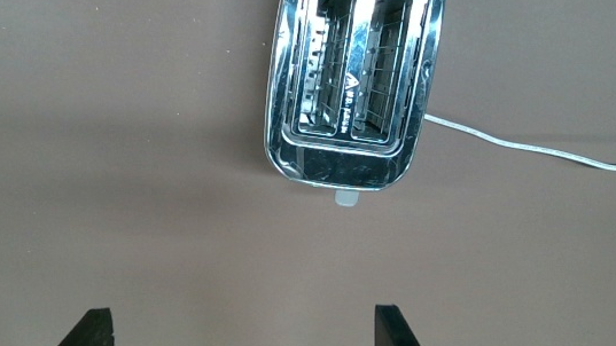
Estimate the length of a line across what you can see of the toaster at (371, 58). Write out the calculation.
True span ~ 15.6 cm
Opposite edges: (272, 49), (434, 65)
Span in the image = sqrt((434 - 272)**2 + (65 - 49)**2) = 163 px
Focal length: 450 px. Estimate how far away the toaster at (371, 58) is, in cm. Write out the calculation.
Depth = focal length * true span / span in the image = 450 * 15.6 / 163 = 43.1 cm
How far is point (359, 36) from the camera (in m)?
0.416
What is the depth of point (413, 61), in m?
0.422
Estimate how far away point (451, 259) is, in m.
0.653
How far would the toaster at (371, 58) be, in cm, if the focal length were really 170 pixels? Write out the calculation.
Depth = focal length * true span / span in the image = 170 * 15.6 / 163 = 16.3 cm
